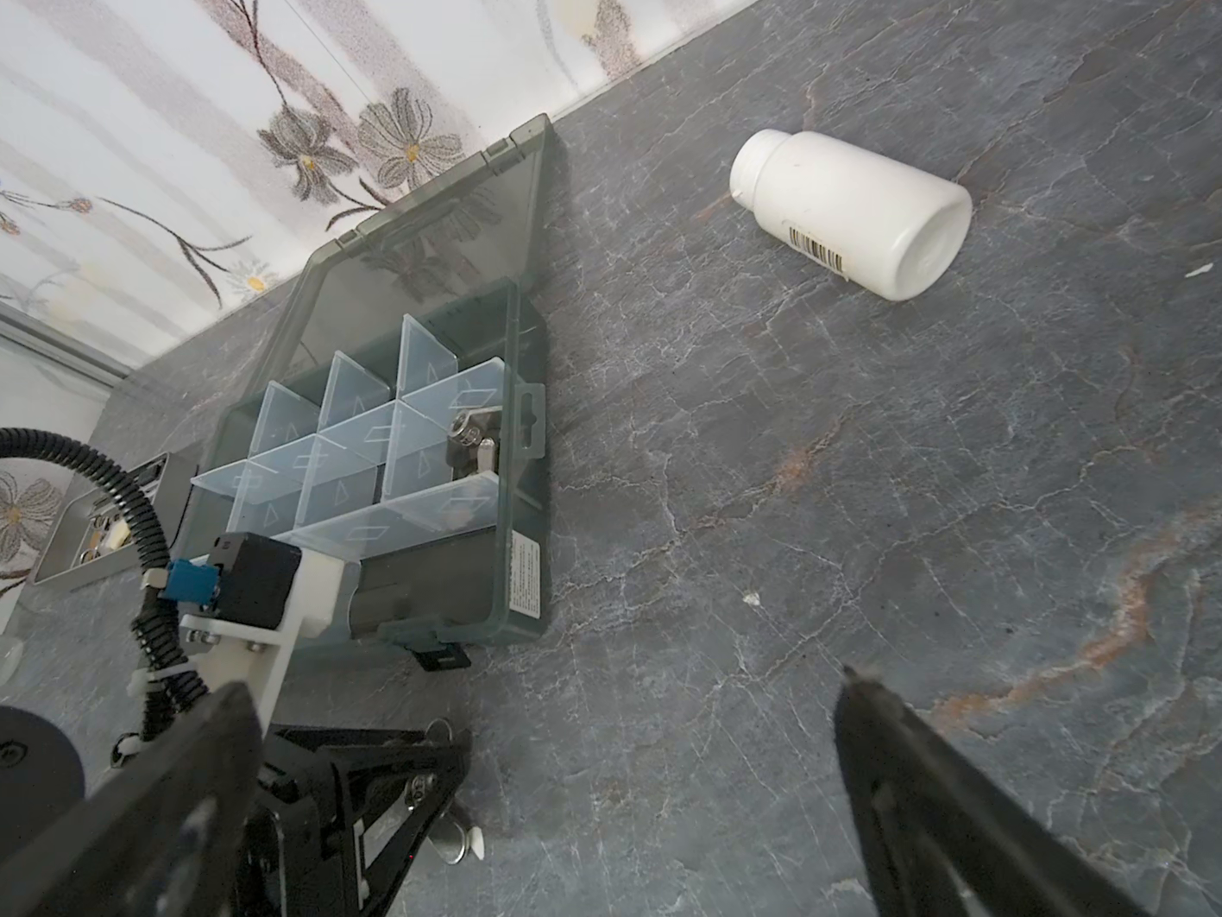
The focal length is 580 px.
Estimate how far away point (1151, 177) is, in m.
0.237
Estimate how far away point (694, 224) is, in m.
0.362
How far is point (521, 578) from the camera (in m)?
0.281
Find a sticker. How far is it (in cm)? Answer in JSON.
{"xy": [525, 576], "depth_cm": 28.5}
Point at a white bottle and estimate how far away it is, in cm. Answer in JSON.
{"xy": [852, 211], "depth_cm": 25.4}
